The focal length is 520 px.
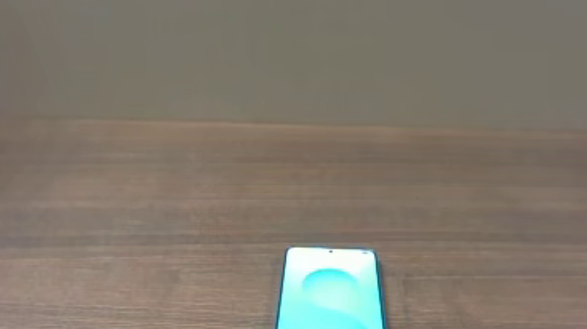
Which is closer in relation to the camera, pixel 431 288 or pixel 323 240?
pixel 431 288

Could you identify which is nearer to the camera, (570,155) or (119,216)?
(119,216)

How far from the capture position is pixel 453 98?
24.12 inches

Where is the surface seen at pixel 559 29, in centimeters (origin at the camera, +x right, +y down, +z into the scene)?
(28.8, -14.7, 57.2)

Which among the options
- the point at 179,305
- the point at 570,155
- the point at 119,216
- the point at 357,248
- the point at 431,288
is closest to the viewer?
the point at 179,305

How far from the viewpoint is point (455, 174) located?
1.724ft

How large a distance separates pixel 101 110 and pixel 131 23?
11.8 centimetres

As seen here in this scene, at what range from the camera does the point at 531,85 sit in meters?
0.603

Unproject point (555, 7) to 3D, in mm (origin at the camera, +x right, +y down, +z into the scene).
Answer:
(279, -167, 561)

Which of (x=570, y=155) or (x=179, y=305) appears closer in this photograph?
(x=179, y=305)

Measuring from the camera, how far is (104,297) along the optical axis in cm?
35.4

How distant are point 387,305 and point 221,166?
243 millimetres

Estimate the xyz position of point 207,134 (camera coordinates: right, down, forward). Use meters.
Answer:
(-0.099, -0.034, 0.597)

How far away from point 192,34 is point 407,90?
25.2cm

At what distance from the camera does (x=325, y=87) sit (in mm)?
609

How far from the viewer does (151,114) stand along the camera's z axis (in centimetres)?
62.9

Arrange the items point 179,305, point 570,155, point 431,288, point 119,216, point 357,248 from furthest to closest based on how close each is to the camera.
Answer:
point 570,155
point 119,216
point 357,248
point 431,288
point 179,305

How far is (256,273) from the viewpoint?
38.0 cm

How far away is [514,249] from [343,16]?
11.90 inches

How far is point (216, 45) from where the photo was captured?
0.588 m

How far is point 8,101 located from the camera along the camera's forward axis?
62.5 cm

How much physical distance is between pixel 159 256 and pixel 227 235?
5.8 centimetres

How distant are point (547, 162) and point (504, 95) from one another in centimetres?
9.9
